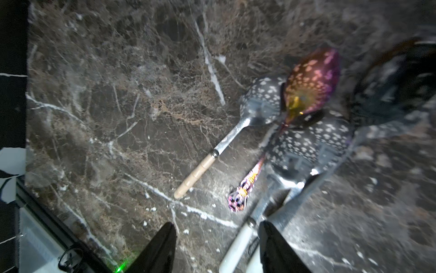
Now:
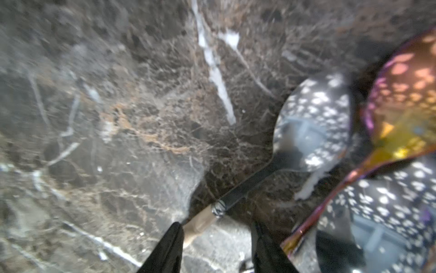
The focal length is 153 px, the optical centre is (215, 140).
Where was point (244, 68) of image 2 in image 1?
[228, 74]
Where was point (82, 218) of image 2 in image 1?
[136, 170]
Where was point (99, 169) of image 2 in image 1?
[148, 137]
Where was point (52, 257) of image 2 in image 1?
[115, 199]
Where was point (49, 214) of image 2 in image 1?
[116, 169]
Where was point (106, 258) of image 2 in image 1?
[149, 196]
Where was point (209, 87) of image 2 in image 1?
[210, 85]
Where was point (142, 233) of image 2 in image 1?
[172, 177]
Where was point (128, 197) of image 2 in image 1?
[164, 154]
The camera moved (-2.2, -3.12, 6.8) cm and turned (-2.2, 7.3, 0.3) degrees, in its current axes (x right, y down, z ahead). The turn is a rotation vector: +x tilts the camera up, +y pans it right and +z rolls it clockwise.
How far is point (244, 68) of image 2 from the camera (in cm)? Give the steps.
In image 1: (228, 74)
Lens distortion: small, but non-square pixels can throw off triangulation
Depth ~ 8.2 cm
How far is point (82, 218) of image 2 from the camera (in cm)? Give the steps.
In image 1: (136, 170)
Lens distortion: small, but non-square pixels can throw off triangulation
Depth ~ 13.3 cm
